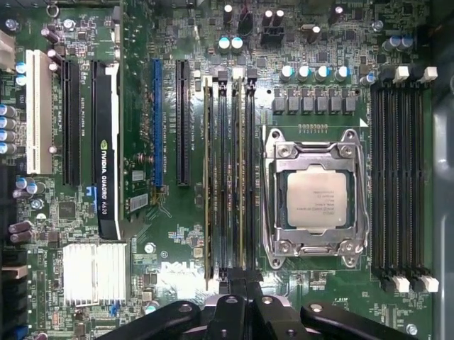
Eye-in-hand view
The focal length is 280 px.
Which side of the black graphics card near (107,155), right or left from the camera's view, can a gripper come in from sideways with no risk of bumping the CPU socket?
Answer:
left
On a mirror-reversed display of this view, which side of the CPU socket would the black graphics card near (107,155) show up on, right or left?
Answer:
right
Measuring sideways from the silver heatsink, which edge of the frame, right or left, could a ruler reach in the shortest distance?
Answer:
left
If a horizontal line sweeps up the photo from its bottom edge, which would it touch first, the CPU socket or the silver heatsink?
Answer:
the silver heatsink
